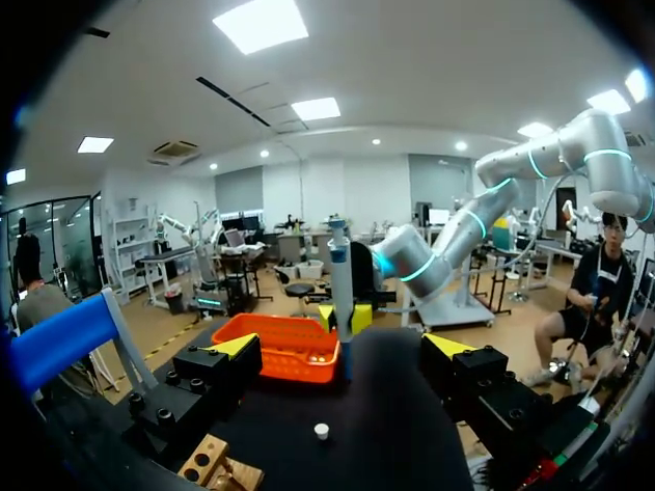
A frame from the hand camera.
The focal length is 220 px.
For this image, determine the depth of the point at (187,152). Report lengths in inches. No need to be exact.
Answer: Close to 135 inches.
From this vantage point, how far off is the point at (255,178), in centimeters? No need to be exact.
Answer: I'd say 550 centimeters.
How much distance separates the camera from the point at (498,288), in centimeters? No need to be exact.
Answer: The camera is 253 centimeters from the point at (498,288).
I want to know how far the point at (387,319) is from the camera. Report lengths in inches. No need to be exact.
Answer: It's roughly 85 inches from the lens.
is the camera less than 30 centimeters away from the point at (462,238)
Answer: nope
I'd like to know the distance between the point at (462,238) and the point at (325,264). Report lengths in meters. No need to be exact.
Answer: It comes to 3.52 meters.
